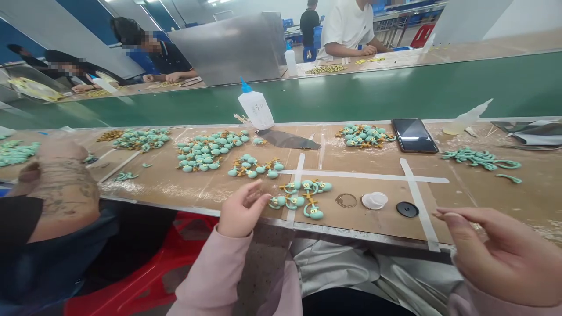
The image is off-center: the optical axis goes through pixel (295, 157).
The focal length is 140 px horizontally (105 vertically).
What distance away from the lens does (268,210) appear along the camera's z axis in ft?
1.015

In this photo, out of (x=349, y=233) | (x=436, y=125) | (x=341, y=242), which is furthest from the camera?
(x=436, y=125)

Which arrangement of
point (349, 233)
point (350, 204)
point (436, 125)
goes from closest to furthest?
1. point (349, 233)
2. point (350, 204)
3. point (436, 125)

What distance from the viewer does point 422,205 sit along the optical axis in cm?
26.7

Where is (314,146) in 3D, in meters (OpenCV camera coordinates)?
(0.058, -0.045, 0.420)

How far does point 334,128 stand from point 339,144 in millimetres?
94

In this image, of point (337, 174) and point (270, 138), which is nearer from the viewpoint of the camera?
point (337, 174)

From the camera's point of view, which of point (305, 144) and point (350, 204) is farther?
point (305, 144)

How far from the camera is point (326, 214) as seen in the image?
0.283 m

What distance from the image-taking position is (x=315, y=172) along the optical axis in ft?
1.159

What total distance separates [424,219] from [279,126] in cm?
50.1

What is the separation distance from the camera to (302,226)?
278 millimetres

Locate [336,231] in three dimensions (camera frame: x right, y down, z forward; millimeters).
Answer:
(78, 185, 264)

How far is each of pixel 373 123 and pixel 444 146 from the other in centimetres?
19.6

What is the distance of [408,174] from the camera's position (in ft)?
1.026

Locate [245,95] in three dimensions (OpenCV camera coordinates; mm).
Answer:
(-149, -245, 413)

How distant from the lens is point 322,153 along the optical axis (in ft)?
1.308

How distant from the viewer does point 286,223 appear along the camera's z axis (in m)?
0.285

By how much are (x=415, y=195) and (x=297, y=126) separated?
1.361 feet

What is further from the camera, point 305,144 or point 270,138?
point 270,138

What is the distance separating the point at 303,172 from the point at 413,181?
0.797 ft

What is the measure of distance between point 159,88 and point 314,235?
1933mm

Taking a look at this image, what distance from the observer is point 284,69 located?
0.978 m
